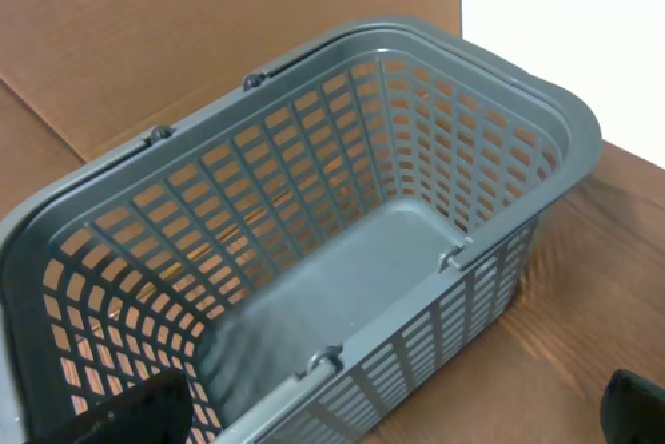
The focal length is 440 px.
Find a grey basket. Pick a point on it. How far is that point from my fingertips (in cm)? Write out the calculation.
Where the fingertips would meet: pixel (388, 395), depth ≈ 9.5 cm
Grey basket: pixel (549, 99), depth ≈ 33.7 cm
Forward = object depth - fingertip depth = 33.7 - 9.5 = 24.2 cm
Right of the fingertips ≈ 12.3 cm
Down from the fingertips ≈ -14.4 cm
Straight-line distance = sqrt(forward^2 + right^2 + down^2) = sqrt(24.2^2 + 12.3^2 + (-14.4)^2) = 30.7 cm
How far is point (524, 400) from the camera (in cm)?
47.4
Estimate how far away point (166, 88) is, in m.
0.524
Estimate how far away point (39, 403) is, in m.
0.256
